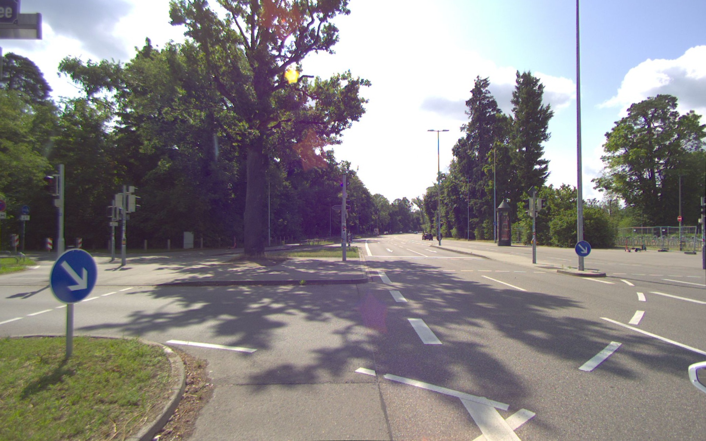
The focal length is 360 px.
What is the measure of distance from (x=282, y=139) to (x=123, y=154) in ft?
71.2

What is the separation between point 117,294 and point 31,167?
2436 cm

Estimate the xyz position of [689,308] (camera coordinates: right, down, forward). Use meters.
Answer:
(6.61, 1.62, 7.18)

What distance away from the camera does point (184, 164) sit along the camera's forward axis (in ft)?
100

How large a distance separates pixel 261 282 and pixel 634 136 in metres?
63.5

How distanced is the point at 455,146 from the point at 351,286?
2682 inches

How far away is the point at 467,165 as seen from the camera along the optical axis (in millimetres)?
72616

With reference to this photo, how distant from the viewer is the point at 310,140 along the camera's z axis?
19541 mm

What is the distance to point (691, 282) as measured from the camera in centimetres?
1109

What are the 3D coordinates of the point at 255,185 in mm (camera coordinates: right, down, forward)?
(-5145, -1868, 18643)

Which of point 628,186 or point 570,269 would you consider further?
point 628,186

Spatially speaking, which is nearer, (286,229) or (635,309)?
(635,309)

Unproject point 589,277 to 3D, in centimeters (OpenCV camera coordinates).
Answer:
(745, 167, 1151)

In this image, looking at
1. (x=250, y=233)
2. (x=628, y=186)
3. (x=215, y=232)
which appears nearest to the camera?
(x=250, y=233)

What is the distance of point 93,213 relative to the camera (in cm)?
3059

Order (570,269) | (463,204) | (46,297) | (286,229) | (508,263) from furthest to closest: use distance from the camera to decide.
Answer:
(463,204) > (286,229) > (508,263) > (570,269) > (46,297)

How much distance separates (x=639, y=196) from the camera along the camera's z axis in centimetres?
5543

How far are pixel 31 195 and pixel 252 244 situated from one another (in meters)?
26.6

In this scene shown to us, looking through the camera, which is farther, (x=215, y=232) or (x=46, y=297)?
(x=215, y=232)

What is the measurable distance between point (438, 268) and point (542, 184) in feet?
117

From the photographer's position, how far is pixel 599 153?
202ft

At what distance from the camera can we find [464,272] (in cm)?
1238

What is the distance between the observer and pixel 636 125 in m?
53.6
